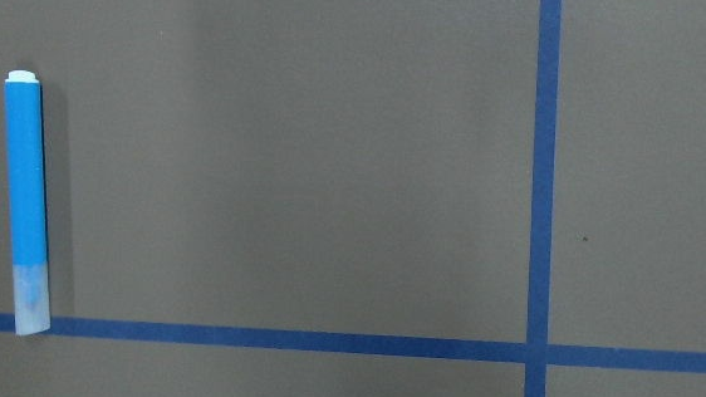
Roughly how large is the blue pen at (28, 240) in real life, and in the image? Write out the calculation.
Real span: about 13.5 cm
Edge pixels: (22, 70), (32, 333)
Span in the image = sqrt((32 - 22)^2 + (333 - 70)^2) = 263 px
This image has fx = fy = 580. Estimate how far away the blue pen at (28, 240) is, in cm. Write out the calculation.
Distance from the camera = focal length * real span / span in the image = 580 * 13.5 / 263 = 29.8 cm
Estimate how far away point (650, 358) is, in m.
0.278
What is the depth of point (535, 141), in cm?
27.9
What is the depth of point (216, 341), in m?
0.298
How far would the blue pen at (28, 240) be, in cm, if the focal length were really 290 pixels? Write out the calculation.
Distance from the camera = focal length * real span / span in the image = 290 * 13.5 / 263 = 14.9 cm
